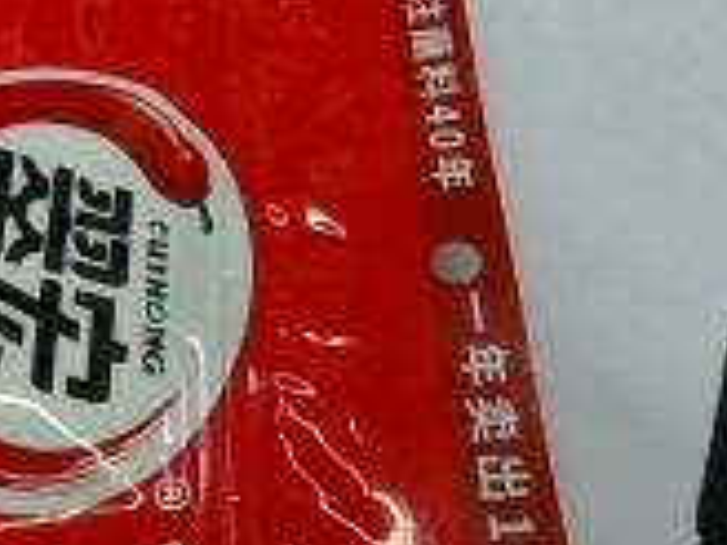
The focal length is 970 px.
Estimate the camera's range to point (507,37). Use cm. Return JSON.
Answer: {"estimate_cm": 21.2}
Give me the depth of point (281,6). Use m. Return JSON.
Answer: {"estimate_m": 0.191}
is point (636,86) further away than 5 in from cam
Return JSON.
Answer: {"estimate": true}
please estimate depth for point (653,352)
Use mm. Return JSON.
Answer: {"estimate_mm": 173}
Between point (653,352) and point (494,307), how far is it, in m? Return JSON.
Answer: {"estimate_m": 0.035}
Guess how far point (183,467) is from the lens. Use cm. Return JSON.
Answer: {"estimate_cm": 13.1}
